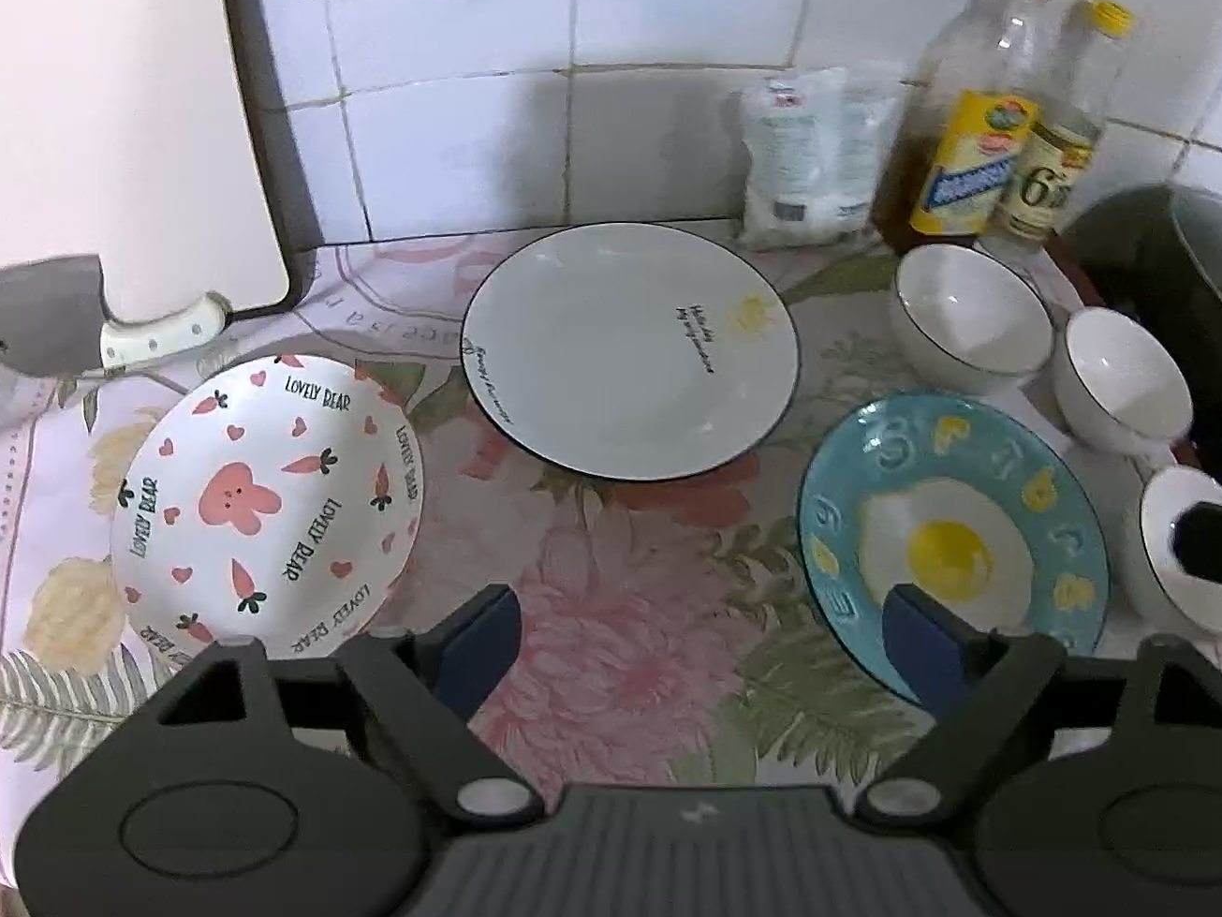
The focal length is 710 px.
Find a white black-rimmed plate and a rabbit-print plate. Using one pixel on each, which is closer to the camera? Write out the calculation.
White black-rimmed plate: pixel (627, 351), depth ≈ 42.0 cm
Rabbit-print plate: pixel (267, 501), depth ≈ 35.5 cm
Depths: 35.5 < 42.0
Answer: rabbit-print plate
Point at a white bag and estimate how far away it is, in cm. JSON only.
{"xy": [815, 155], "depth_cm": 44.5}
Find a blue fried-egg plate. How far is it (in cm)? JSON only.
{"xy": [955, 539], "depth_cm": 38.9}
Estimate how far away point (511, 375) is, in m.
0.39
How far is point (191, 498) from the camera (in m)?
0.34
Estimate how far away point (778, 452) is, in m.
0.42
